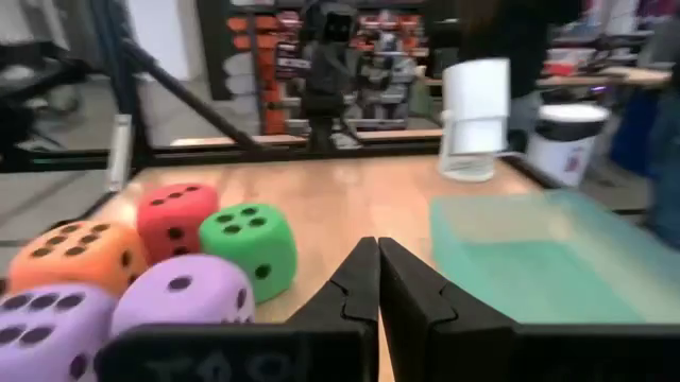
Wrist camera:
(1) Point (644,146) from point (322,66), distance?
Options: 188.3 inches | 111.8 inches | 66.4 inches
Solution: 111.8 inches
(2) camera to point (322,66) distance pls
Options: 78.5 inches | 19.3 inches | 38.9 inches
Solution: 19.3 inches
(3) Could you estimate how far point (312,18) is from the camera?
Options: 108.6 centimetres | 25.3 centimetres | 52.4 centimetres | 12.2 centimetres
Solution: 52.4 centimetres
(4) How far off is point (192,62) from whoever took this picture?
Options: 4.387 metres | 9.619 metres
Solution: 4.387 metres
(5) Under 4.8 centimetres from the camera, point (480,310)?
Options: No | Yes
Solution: No
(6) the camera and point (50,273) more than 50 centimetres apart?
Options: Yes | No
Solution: No
